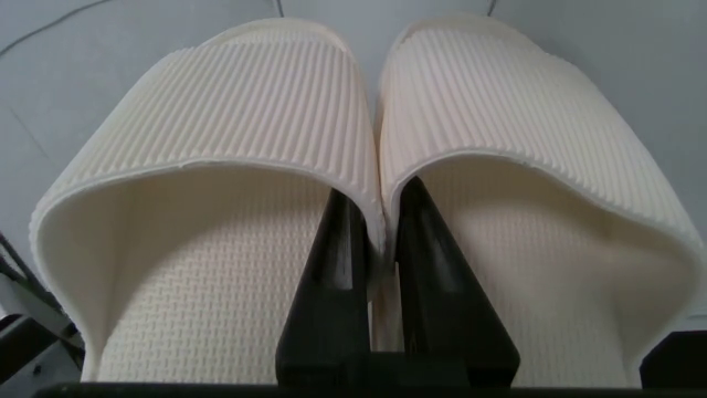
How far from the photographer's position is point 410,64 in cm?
13.5

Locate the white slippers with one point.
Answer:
(221, 166)
